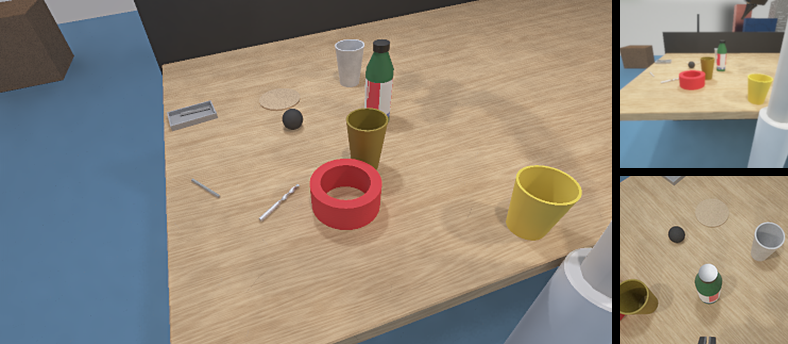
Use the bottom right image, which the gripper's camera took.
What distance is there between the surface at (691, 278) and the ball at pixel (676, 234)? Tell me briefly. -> They're about 11.7 centimetres apart.
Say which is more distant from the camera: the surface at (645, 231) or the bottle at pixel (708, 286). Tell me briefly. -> Farther: the surface at (645, 231)
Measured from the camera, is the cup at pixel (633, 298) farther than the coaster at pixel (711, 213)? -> no
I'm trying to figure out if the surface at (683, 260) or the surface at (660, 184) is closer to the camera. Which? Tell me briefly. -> The surface at (683, 260) sits closer.
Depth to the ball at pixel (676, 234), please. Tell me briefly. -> I'd estimate 45.3 centimetres.
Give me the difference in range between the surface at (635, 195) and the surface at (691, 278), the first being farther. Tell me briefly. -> The gap is 10.6 centimetres.
